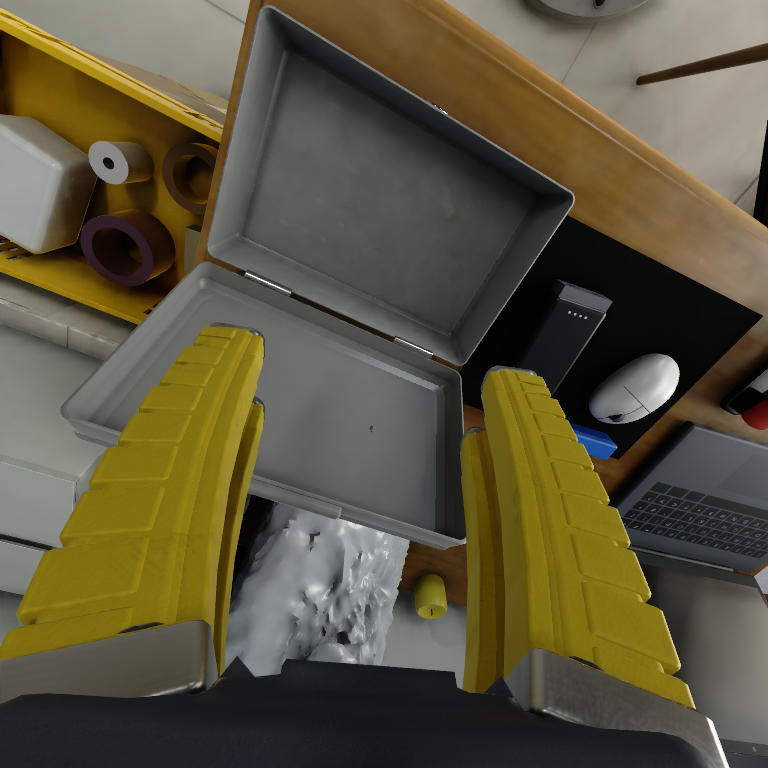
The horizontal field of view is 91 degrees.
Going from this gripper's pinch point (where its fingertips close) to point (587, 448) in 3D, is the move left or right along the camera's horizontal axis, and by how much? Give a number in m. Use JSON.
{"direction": "right", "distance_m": 0.250}

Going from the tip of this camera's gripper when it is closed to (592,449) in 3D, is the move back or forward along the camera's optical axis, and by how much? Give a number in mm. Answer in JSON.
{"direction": "forward", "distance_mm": 303}

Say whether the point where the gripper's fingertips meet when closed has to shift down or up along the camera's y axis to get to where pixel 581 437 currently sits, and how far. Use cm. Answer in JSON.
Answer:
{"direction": "down", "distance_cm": 5.7}

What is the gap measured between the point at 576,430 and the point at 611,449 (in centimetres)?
4.9

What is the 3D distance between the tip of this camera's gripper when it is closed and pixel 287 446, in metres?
0.14

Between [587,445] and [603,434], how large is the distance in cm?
3.6

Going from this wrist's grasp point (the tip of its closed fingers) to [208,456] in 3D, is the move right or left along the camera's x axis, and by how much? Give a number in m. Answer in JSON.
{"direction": "left", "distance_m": 0.033}

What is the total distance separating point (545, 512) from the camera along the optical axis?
0.08 meters

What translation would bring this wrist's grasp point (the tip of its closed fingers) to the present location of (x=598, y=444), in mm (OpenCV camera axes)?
(262, 66, 299)

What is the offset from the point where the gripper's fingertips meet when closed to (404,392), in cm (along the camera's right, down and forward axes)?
(2.4, 0.1, 20.3)

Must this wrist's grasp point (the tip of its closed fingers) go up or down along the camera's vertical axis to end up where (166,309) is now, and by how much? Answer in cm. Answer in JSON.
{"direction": "up", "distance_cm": 6.1}

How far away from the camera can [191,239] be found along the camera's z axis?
49.4 centimetres

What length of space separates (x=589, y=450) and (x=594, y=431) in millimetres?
28

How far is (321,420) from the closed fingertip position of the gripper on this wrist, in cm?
15.1

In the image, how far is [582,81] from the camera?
0.89 meters

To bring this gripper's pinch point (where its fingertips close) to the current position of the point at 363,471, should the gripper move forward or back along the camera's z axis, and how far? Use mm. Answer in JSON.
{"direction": "forward", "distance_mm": 131}

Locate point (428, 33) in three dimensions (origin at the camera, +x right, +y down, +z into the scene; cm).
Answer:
(3.3, -26.0, 27.6)

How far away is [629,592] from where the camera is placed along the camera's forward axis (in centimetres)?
6.8

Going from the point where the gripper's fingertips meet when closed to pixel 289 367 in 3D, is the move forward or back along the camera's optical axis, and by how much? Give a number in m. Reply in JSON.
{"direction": "forward", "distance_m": 0.162}

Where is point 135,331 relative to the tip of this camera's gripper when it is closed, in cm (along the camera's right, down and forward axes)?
(-15.3, -4.0, 9.1)
